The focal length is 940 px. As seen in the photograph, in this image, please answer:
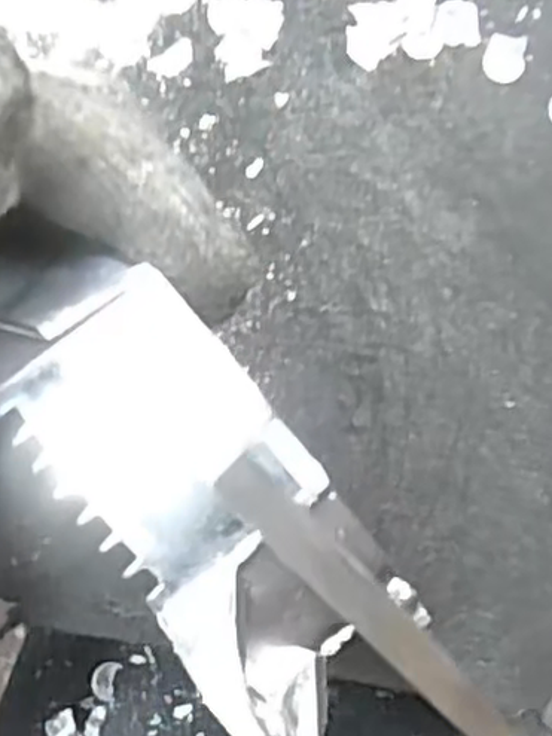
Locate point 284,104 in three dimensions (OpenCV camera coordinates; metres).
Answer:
(0.004, -0.092, 0.330)

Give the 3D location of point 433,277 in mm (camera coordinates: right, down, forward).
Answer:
(54, -31, 319)

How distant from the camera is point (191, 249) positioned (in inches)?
7.14

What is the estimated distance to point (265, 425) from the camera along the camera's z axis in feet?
0.568

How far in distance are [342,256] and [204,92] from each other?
7.6 centimetres

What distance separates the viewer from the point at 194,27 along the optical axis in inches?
13.18

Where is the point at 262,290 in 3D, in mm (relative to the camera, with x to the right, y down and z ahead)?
(-4, -26, 319)

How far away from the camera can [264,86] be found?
331 mm

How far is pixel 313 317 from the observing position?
318 mm

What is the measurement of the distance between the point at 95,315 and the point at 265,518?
1.98 inches

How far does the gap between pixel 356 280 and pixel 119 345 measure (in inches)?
6.01

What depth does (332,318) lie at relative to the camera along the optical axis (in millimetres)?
318

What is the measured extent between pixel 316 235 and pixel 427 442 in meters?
0.080

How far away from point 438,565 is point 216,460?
15.0cm

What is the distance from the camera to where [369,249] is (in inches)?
12.64

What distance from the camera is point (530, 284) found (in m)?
0.318

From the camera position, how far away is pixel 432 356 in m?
0.315

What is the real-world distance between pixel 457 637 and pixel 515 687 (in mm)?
24
